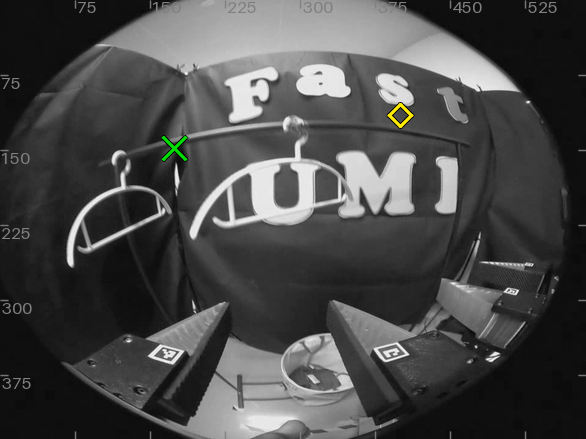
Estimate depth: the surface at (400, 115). about 61.3 cm
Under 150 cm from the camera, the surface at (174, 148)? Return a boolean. true
